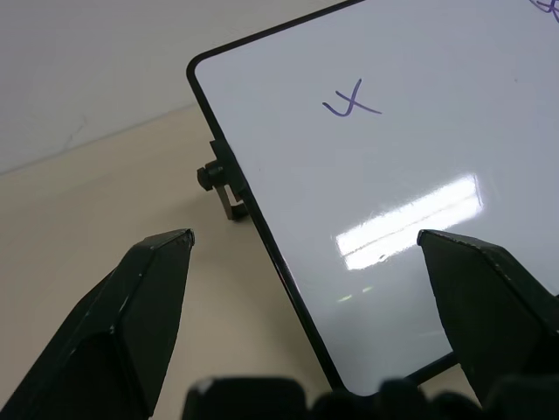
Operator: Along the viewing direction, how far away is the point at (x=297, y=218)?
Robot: 175 millimetres
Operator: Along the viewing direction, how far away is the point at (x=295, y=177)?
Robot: 182 millimetres
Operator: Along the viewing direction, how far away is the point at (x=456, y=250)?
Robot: 85 millimetres
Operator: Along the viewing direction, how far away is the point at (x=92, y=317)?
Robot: 61 millimetres
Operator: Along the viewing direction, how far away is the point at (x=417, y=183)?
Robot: 181 millimetres
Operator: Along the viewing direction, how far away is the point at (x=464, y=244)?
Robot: 82 millimetres
